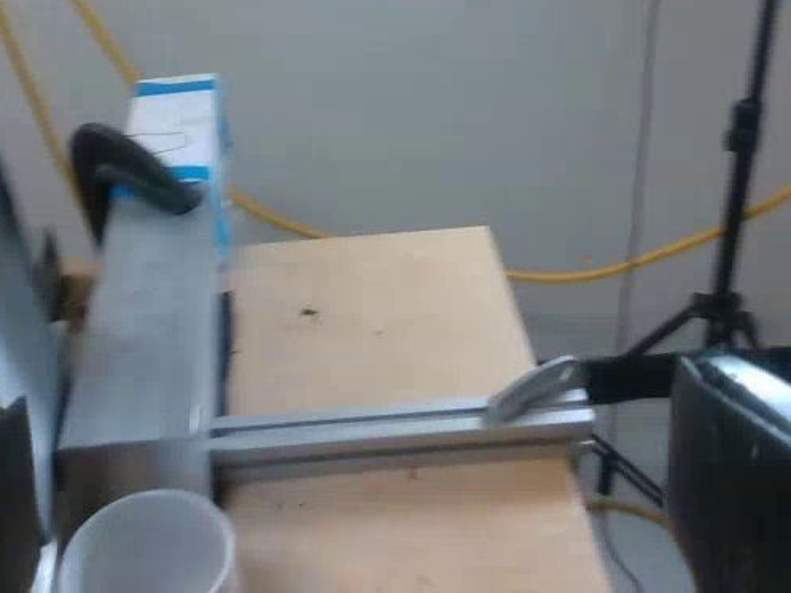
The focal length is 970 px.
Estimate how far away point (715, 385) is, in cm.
9.4
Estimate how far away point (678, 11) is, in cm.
121.3
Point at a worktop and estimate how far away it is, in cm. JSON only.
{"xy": [392, 306], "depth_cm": 76.0}
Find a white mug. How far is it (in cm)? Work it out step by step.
Location: (147, 546)
Edges: (70, 541), (233, 541)
Size in the image = 233 - 70 = 163 px
True size: about 7.9 cm
Depth = focal length * true size / size in the image = 970 * 7.9 / 163 = 47.0 cm
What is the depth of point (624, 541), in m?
1.452
